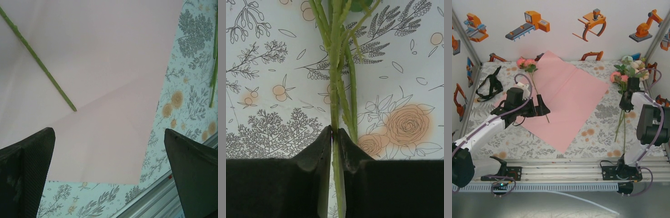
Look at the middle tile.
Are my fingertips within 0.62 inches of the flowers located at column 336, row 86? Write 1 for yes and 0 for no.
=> 0
